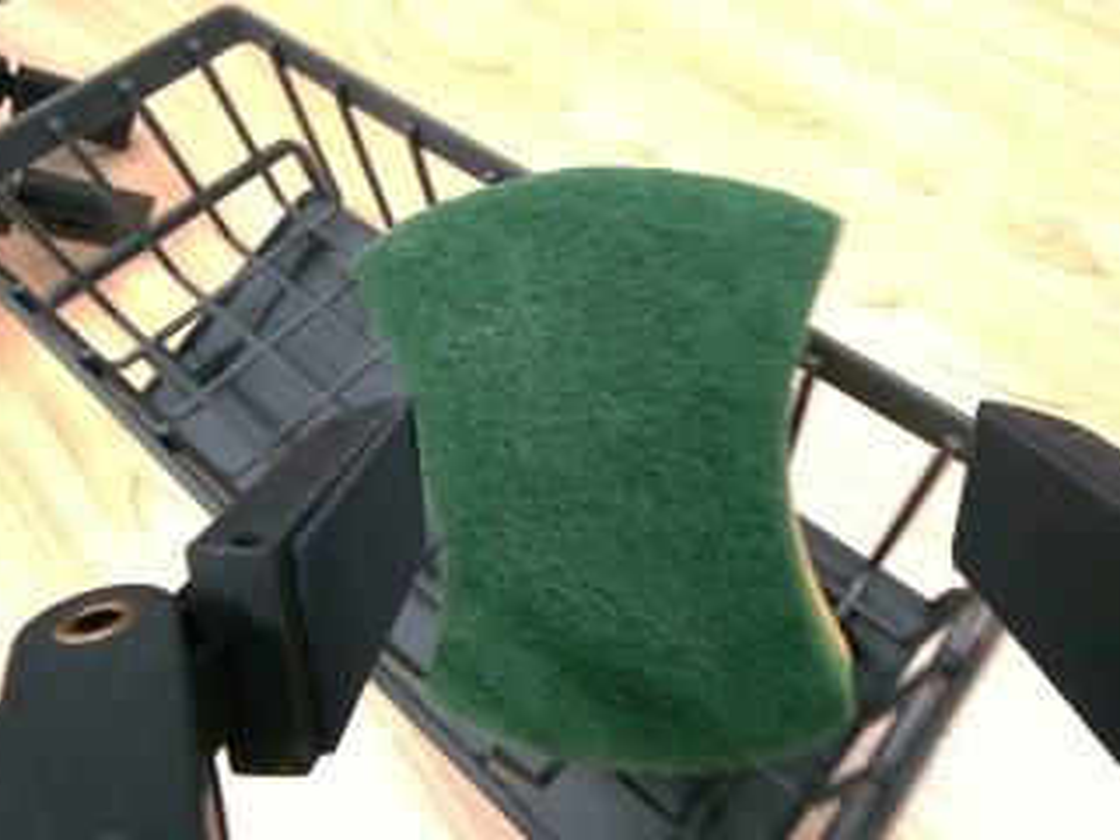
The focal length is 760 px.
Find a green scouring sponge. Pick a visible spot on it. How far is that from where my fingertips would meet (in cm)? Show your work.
Where the fingertips would meet: at (689, 464), depth ≈ 11.2 cm
Green scouring sponge: at (589, 295), depth ≈ 11.5 cm
Forward = object depth − fingertip depth = 11.5 − 11.2 = 0.3 cm
Right of the fingertips ≈ -1.5 cm
Down from the fingertips ≈ -2.5 cm
Distance = √(forward² + right² + down²) = √(0.3² + (-1.5)² + (-2.5)²) = 2.9 cm
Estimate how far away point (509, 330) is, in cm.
11.8
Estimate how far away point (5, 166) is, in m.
0.176
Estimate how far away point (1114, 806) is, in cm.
18.5
